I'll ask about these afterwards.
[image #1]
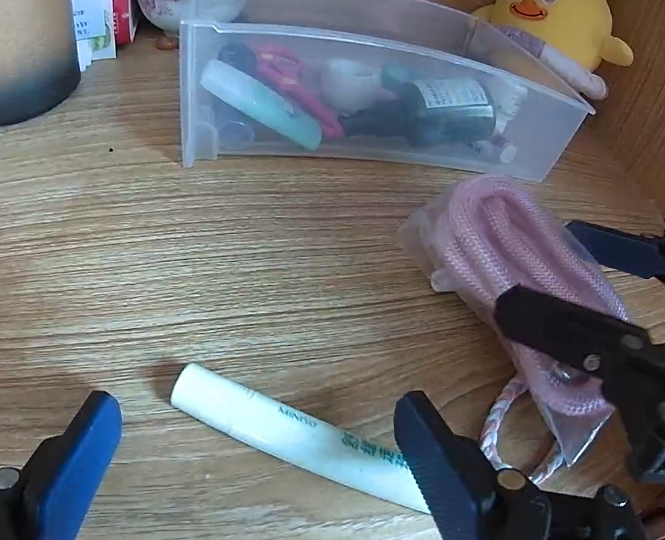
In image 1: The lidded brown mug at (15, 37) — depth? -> 14.6 centimeters
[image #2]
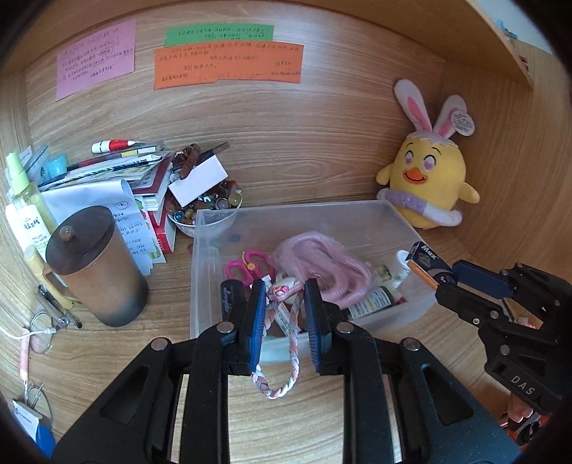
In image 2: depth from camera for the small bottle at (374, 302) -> 19.1 centimeters
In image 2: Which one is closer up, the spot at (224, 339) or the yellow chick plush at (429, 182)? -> the spot at (224, 339)
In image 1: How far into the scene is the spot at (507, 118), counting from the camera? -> 21.7 centimeters
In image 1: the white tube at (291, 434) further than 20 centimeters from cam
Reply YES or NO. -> NO
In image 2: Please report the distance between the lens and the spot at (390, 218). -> 28.5 centimeters
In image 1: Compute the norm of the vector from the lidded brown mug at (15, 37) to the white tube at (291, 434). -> 24.8 centimeters
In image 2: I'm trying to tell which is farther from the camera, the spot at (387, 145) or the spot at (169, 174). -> the spot at (387, 145)
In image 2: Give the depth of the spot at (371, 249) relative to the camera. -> 31.8 centimeters
